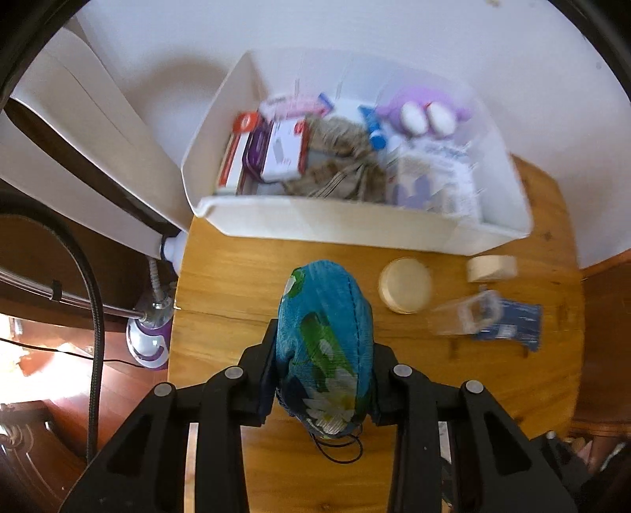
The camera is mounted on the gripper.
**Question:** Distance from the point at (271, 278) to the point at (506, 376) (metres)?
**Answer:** As the crow flies, the point at (506, 376) to the point at (271, 278) is 0.327 meters.

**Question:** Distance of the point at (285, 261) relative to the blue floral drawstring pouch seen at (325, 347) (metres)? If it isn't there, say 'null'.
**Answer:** The direct distance between the blue floral drawstring pouch seen at (325, 347) and the point at (285, 261) works out to 0.198 meters.

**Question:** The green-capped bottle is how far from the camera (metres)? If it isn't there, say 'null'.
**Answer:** null

